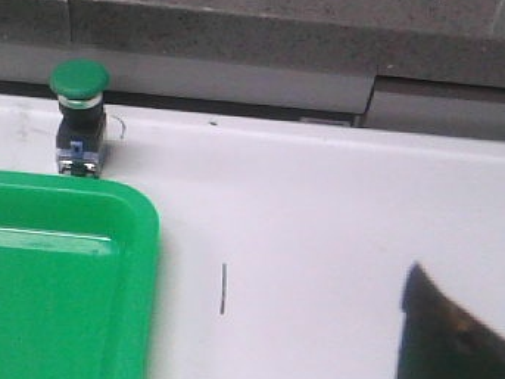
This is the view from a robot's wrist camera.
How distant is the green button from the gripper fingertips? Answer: Close to 36.6 cm.
